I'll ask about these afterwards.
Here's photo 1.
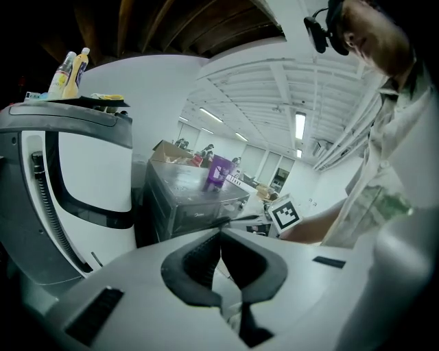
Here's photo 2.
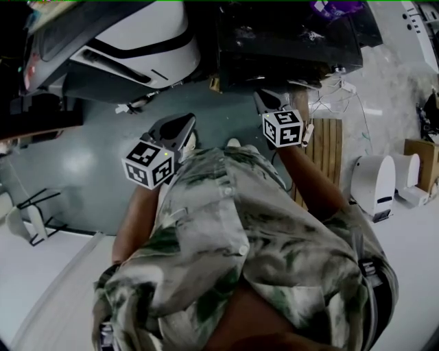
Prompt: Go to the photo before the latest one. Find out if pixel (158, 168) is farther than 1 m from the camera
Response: No

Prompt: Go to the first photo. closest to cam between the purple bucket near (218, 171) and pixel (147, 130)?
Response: That would be the purple bucket near (218, 171).

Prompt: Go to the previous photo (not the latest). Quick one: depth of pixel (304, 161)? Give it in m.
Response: 4.076 m, roughly.

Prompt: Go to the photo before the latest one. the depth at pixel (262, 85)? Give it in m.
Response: It's 1.600 m away.

